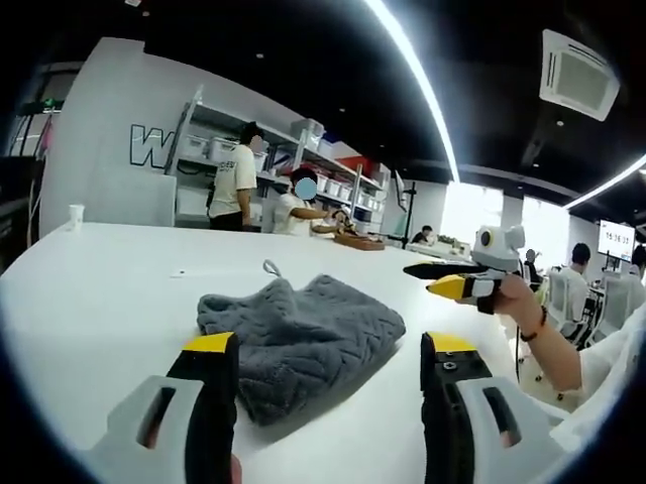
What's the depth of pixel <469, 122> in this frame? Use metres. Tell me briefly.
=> The camera is separated from pixel <469, 122> by 2.472 metres.
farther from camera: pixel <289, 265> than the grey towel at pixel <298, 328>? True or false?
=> true
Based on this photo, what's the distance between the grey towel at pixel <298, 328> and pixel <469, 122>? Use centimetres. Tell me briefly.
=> The grey towel at pixel <298, 328> and pixel <469, 122> sit about 384.4 centimetres from each other.
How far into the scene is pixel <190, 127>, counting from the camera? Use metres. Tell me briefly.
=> Seen from the camera, pixel <190, 127> lies at a depth of 1.842 metres.
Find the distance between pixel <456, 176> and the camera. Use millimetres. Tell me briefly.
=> The range from the camera to pixel <456, 176> is 4390 millimetres.
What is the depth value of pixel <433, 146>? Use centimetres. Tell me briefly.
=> Pixel <433, 146> is at a depth of 374.3 centimetres.
